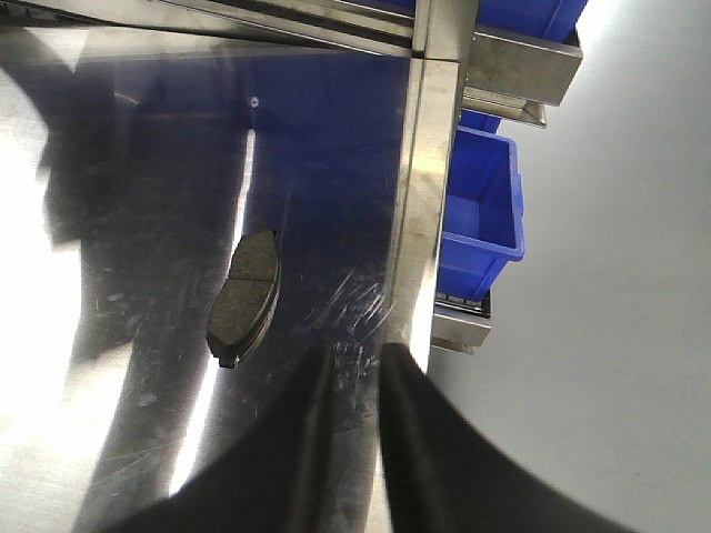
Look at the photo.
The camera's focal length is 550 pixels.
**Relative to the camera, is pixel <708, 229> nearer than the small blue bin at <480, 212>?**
no

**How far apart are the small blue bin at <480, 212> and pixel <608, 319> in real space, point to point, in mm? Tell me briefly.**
Approximately 426 millimetres.

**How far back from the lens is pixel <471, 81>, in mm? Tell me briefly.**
About 679 millimetres from the camera.

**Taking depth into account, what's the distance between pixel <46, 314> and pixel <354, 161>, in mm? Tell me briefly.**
About 265 millimetres apart.

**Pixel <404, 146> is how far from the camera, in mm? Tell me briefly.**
502 millimetres or so.

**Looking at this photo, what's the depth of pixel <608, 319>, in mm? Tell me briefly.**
Approximately 1346 millimetres.

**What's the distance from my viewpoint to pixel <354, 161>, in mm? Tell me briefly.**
It's 486 millimetres away.

